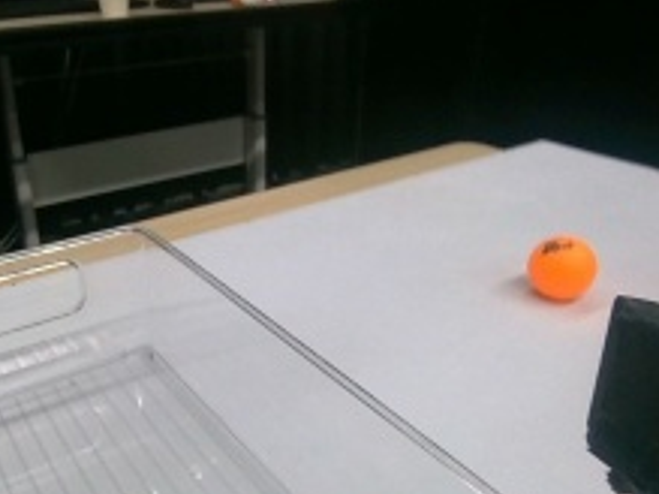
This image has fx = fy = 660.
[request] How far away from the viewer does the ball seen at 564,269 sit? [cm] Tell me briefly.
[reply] Roughly 43.7 centimeters from the viewpoint.
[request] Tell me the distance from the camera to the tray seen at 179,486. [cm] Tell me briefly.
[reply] Around 27.9 centimeters.
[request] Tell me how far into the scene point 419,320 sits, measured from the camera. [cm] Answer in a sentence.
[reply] The camera is 42.5 centimeters from point 419,320.
